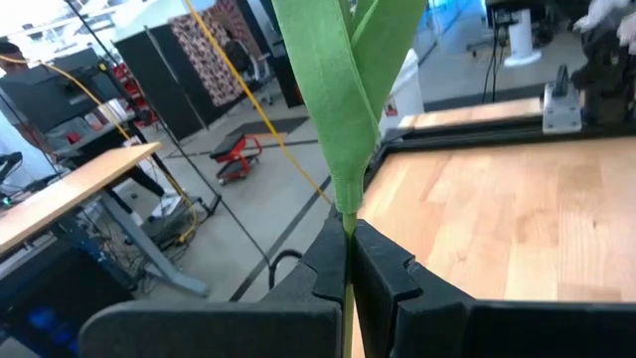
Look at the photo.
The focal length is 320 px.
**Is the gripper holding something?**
Yes, a green stem.

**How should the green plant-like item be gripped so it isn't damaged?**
Gently, by the stem, without squeezing hard.

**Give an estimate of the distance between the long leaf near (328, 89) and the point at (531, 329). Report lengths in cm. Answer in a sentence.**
I'd say 6.9 cm.

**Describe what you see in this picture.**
A black gripper holds a green stem with leaf-like parts rising from it, next to a light wooden work surface with a dark frame. Behind it is a cluttered workspace with a grey floor, another wooden-topped table, hanging cables and a low red and black item on the floor.

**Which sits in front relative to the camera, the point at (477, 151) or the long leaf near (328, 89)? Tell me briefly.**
The long leaf near (328, 89), by the look of it.

